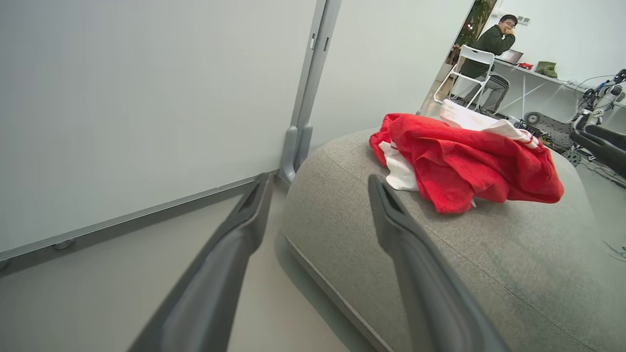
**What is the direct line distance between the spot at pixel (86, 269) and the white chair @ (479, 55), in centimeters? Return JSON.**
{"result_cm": 354.2}

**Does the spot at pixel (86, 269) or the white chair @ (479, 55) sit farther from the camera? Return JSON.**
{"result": "white chair @ (479, 55)"}

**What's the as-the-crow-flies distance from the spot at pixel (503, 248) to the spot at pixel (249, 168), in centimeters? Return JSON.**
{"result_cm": 61.2}

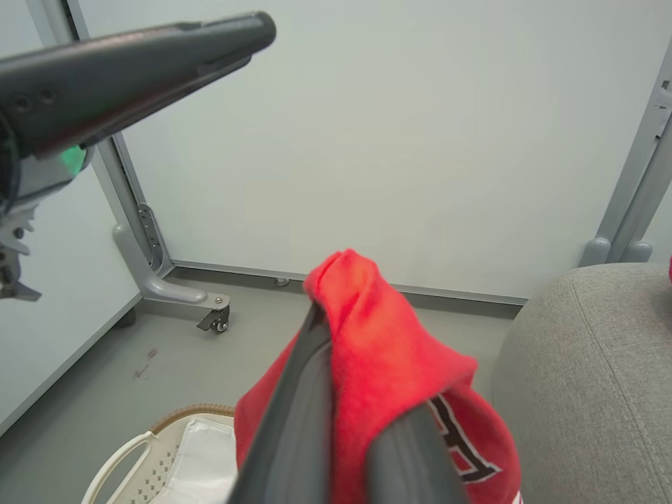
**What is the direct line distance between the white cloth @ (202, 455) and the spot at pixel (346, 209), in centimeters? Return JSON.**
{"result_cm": 48.2}

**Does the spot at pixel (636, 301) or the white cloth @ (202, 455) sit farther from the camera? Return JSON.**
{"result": "white cloth @ (202, 455)"}

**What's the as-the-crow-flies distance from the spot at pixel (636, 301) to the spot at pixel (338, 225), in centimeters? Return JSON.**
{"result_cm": 50.6}

